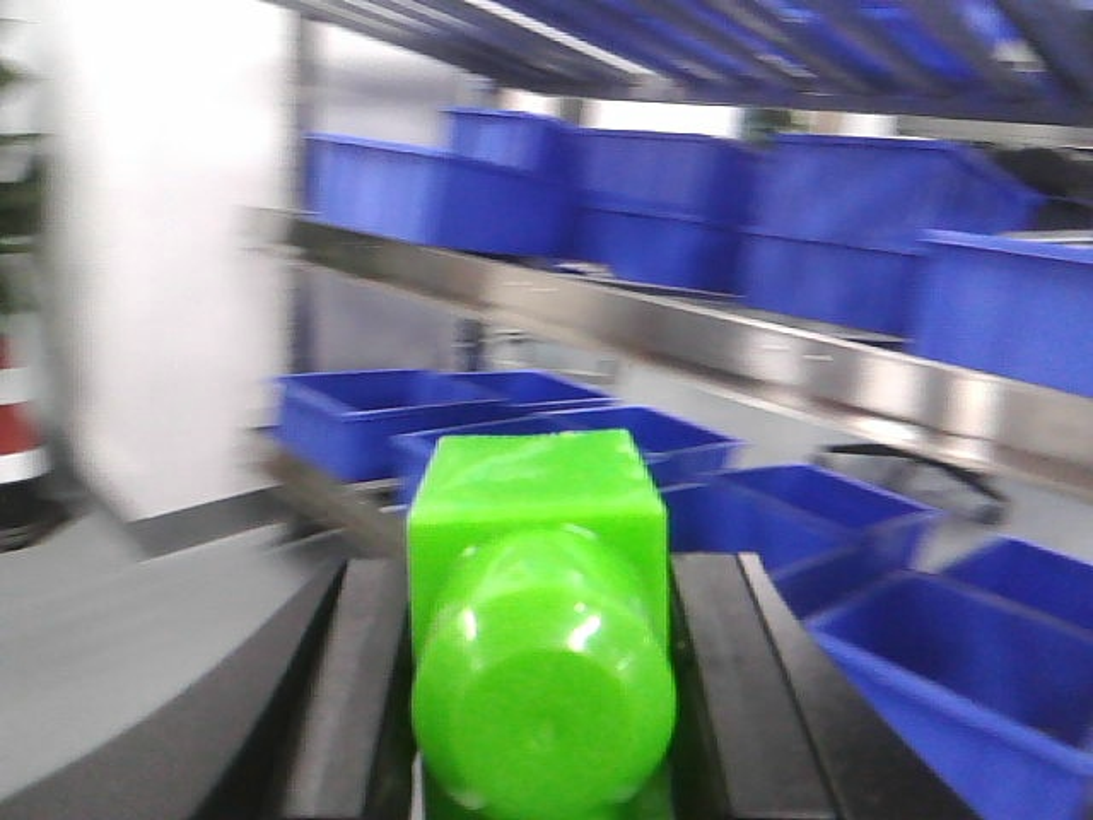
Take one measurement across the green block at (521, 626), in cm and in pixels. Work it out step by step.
Physical size ≈ 3.0 cm
Edge pixels: (411, 630), (669, 623)
Size in pixels = sqrt((669 - 411)^2 + (630 - 623)^2) = 258 px
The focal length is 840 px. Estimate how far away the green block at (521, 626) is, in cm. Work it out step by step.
Distance = focal length * physical size / size in pixels = 840 * 3.0 / 258 = 9.8 cm
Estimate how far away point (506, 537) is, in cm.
9.9
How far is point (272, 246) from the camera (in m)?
1.96
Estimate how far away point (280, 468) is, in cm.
201.0
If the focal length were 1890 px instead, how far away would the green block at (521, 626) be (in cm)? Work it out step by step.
Distance = focal length * physical size / size in pixels = 1890 * 3.0 / 258 = 22.0 cm
